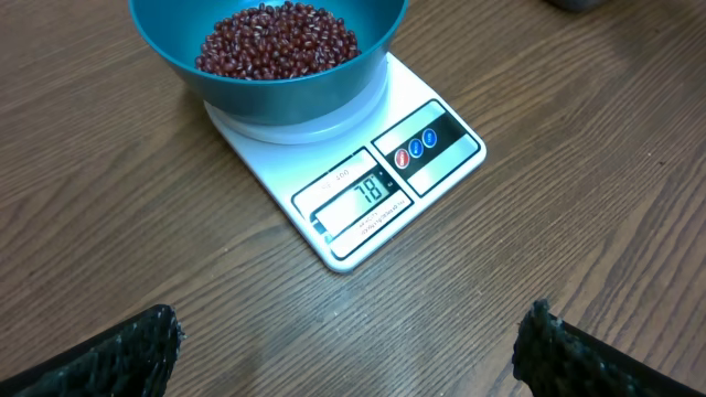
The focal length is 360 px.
Out of pixel x=613, y=163 and pixel x=298, y=313, closest to the camera is pixel x=298, y=313.
Out of pixel x=435, y=371 and pixel x=678, y=76, closest to the camera is pixel x=435, y=371.
Out of pixel x=232, y=57 and pixel x=446, y=39, closest to the camera is pixel x=232, y=57.
